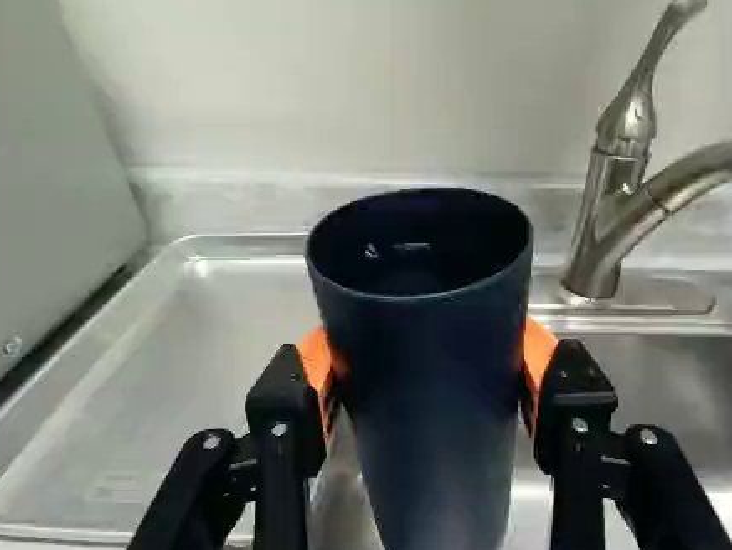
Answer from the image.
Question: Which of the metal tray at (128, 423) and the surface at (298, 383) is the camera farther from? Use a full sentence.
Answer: Of the metal tray at (128, 423) and the surface at (298, 383), the more distant from the viewpoint is the metal tray at (128, 423).

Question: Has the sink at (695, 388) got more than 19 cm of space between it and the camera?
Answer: Yes.

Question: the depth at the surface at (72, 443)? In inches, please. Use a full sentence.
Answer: The surface at (72, 443) is at a depth of 12.8 in.

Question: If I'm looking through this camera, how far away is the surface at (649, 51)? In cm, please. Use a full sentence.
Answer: From where the picture was taken, the surface at (649, 51) is about 26.0 cm away.

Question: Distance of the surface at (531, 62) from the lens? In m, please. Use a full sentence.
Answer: The camera is separated from the surface at (531, 62) by 0.372 m.

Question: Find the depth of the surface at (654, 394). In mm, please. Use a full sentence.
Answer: Along the camera's viewing axis, the surface at (654, 394) is 386 mm out.

